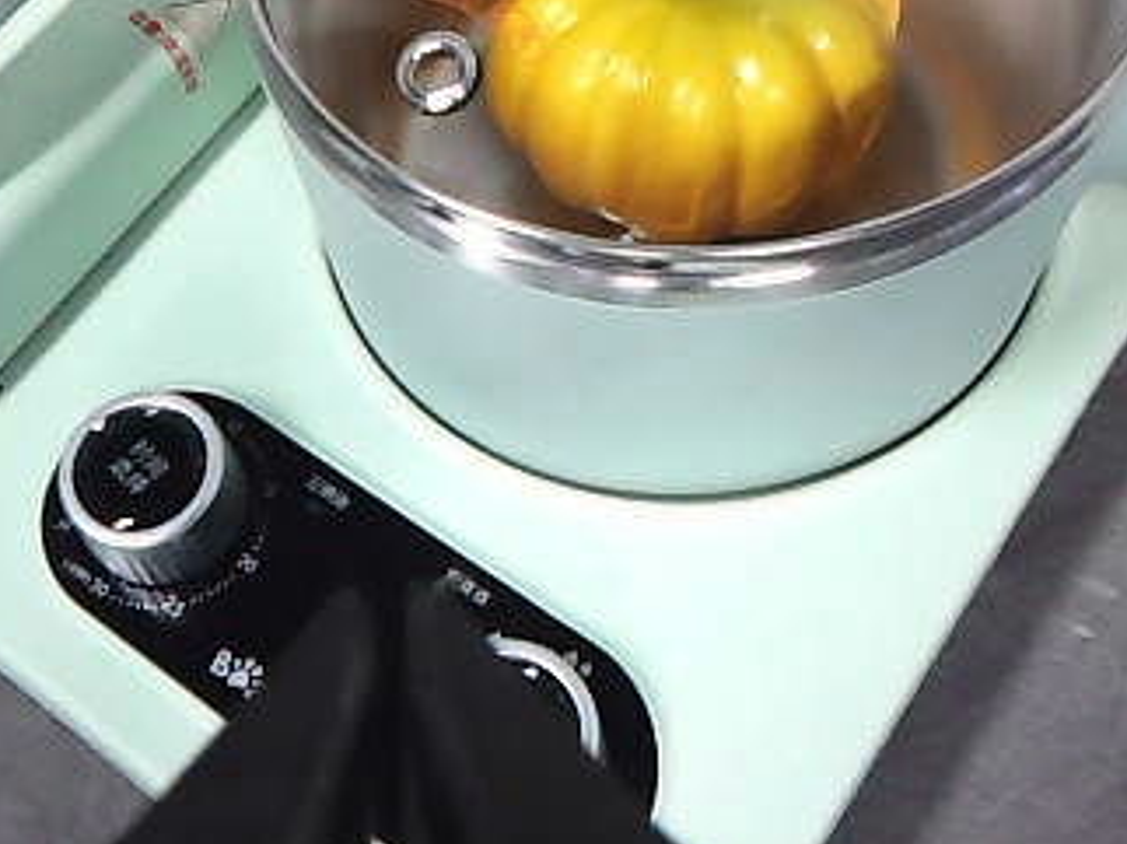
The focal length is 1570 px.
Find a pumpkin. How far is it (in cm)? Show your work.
Location: (684, 64)
Edge pixels: (486, 76), (892, 51)
Span in the image = sqrt((892 - 486)**2 + (76 - 51)**2) = 407 px
Real span ~ 7.8 cm
Distance = focal length * real span / span in the image = 1570 * 7.8 / 407 = 30.1 cm
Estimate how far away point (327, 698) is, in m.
0.102
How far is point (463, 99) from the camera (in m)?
0.328
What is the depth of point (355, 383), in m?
0.326
